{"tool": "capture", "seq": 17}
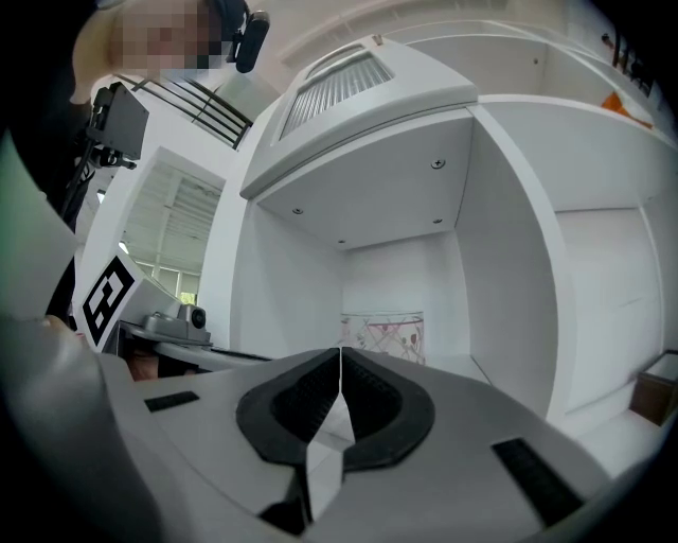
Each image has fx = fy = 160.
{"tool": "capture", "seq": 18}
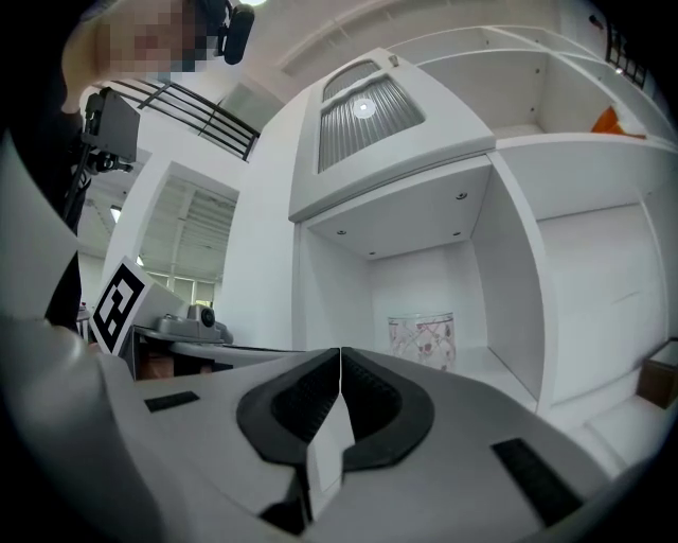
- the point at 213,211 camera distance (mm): 1951
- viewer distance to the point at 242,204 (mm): 1358
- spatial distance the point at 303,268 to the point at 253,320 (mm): 754
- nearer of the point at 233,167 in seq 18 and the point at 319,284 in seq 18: point at 319,284 in seq 18
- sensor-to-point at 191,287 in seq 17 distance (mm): 4385
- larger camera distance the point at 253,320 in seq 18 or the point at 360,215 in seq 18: point at 253,320 in seq 18
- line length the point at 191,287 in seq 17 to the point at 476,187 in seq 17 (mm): 6857
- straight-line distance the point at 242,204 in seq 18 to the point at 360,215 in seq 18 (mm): 1603
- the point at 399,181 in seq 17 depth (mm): 164
